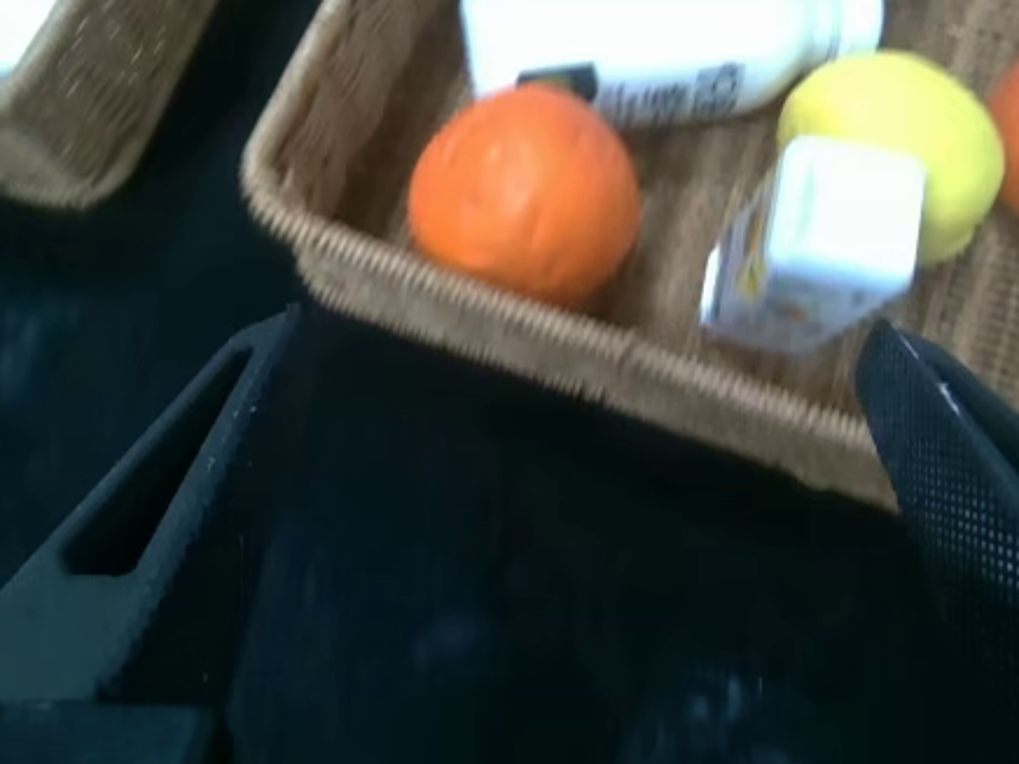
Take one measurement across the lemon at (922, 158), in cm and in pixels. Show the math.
Real size ~ 7.5 cm
Opposite edges: (819, 69), (986, 214)
Size in pixels = sqrt((986 - 819)**2 + (214 - 69)**2) = 221 px
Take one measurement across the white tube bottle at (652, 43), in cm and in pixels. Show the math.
Real size ~ 15.2 cm
Opposite edges: (467, 68), (882, 13)
Size in pixels = sqrt((882 - 467)**2 + (68 - 13)**2) = 419 px
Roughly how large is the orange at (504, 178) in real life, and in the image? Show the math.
Real size ~ 7.3 cm
Opposite edges: (426, 148), (637, 230)
Size in pixels = sqrt((637 - 426)**2 + (230 - 148)**2) = 226 px
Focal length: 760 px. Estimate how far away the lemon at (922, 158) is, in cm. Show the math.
Depth = focal length * real size / size in pixels = 760 * 7.5 / 221 = 25.8 cm
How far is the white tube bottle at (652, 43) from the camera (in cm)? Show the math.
Depth = focal length * real size / size in pixels = 760 * 15.2 / 419 = 27.6 cm
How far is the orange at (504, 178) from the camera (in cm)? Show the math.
Depth = focal length * real size / size in pixels = 760 * 7.3 / 226 = 24.5 cm
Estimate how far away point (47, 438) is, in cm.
28.1
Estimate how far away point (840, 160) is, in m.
0.213
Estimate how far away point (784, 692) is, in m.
0.262
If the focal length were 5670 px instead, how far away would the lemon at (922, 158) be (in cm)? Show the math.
Depth = focal length * real size / size in pixels = 5670 * 7.5 / 221 = 192.4 cm
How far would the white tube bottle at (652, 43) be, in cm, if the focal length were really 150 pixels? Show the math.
Depth = focal length * real size / size in pixels = 150 * 15.2 / 419 = 5.4 cm
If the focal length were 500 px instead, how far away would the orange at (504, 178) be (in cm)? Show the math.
Depth = focal length * real size / size in pixels = 500 * 7.3 / 226 = 16.2 cm
